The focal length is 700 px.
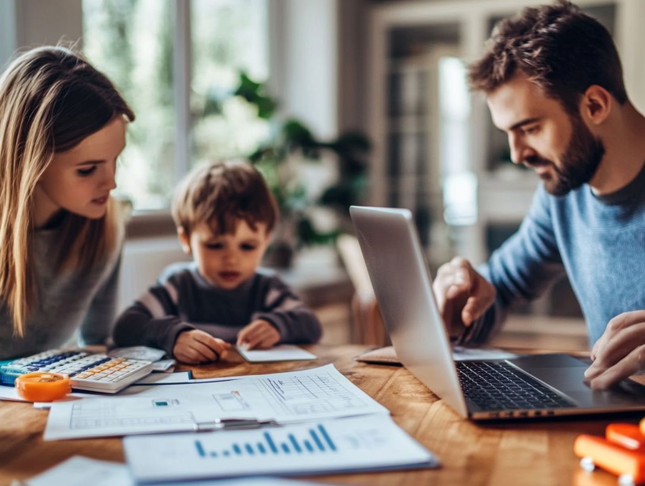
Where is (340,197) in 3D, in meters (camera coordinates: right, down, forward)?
(0.09, -0.22, 3.42)

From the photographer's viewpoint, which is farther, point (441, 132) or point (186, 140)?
point (441, 132)

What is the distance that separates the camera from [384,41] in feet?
14.3

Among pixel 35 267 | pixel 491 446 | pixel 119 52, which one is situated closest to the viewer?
pixel 491 446

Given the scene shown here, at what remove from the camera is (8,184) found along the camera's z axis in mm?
1207

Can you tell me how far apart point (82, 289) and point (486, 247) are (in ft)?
10.2

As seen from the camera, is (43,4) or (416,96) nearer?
(43,4)

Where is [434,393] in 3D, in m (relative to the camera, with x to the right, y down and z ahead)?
(0.16, 0.21, 1.00)

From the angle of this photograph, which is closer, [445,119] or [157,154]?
[157,154]

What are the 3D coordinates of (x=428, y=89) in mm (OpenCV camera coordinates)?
(644, -930, 4303)

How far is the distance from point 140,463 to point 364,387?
1.40ft

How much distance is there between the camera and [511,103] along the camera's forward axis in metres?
1.43

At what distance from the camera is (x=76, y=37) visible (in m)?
2.13

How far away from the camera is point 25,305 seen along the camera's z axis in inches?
49.0

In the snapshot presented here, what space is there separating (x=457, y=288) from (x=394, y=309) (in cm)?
31

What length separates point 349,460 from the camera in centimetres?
73

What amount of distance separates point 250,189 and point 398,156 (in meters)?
3.04

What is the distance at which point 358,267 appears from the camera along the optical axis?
271cm

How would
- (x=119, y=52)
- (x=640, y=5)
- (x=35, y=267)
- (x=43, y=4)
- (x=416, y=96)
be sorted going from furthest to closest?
(x=416, y=96) > (x=640, y=5) > (x=119, y=52) > (x=43, y=4) > (x=35, y=267)

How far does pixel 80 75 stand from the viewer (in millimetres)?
1285

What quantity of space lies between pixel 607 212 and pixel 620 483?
88 centimetres

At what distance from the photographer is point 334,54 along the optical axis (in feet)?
13.2

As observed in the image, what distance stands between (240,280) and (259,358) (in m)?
0.34
